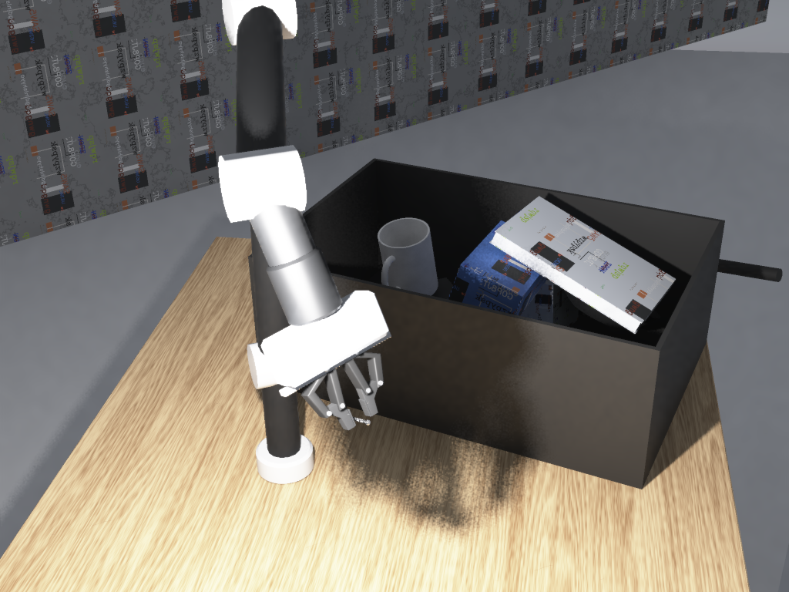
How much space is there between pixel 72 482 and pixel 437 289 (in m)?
0.632

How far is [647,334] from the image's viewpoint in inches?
68.74

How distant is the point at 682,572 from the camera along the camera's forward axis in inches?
50.61

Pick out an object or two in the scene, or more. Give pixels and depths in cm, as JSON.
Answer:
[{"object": "mug", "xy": [407, 260], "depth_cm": 163.0}]

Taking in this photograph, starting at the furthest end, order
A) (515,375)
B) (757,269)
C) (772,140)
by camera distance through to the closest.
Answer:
(772,140) → (757,269) → (515,375)

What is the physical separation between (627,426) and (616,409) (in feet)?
0.091

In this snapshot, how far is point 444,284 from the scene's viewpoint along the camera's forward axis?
5.682 feet

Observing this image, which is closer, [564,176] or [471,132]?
[564,176]

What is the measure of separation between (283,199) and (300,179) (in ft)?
0.075

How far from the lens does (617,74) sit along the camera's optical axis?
5609mm

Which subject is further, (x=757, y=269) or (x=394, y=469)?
(x=757, y=269)

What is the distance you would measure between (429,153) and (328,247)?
3.034 m

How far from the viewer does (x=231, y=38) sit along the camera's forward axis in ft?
3.571

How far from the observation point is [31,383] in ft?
10.535

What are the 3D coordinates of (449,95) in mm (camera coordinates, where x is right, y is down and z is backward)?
(263, -959, -5084)

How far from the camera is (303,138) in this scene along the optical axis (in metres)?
4.658

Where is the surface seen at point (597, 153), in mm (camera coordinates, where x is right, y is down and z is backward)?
(894, -626, -4681)

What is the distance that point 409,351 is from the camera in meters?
1.487
